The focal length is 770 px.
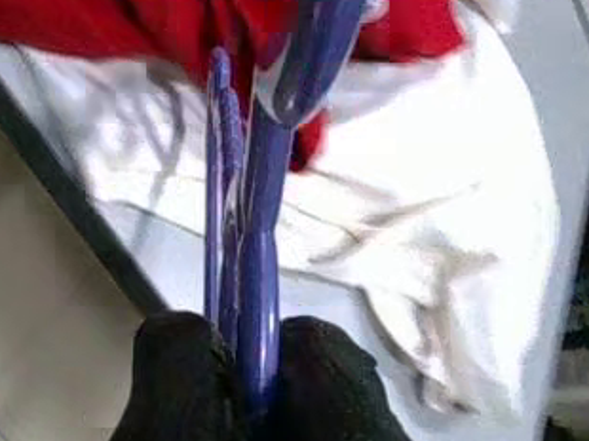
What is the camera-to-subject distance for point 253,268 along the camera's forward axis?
83 mm

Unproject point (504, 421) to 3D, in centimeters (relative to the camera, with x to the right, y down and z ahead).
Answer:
(11.5, 11.2, 44.4)

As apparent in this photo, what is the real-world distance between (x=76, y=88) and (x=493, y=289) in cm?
25.7

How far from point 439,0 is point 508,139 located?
91 mm

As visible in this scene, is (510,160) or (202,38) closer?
(202,38)

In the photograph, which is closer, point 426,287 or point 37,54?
point 37,54

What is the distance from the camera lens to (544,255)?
48.7cm

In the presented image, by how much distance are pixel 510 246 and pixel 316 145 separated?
14.5 cm

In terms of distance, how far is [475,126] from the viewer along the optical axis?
44.5cm

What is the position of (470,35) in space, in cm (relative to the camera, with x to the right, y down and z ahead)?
(10.4, -11.1, 49.6)

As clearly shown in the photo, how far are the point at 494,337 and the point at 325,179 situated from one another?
135mm

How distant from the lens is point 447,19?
432 millimetres

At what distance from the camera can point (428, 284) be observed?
0.42 metres

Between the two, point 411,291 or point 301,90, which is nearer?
point 301,90

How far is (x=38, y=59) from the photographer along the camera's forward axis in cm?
26.0

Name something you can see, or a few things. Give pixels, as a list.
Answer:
- thin purple plastic hanger (261, 145)

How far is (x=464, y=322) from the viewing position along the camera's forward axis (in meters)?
0.42

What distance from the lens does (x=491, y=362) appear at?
425 mm
